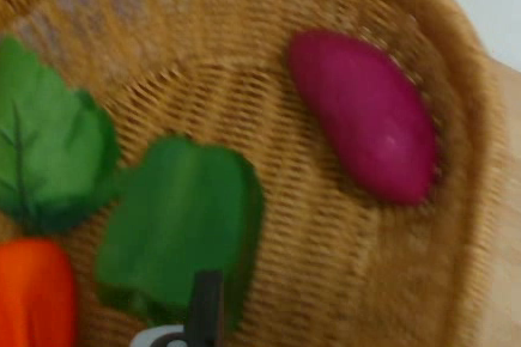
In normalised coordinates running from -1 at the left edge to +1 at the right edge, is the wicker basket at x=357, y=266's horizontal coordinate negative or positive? positive
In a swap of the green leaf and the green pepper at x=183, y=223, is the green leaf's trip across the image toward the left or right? right
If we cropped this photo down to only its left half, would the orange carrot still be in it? yes
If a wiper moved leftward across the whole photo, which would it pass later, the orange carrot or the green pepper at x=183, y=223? the orange carrot
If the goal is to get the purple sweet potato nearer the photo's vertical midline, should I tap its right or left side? right
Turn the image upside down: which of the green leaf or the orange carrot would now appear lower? the green leaf
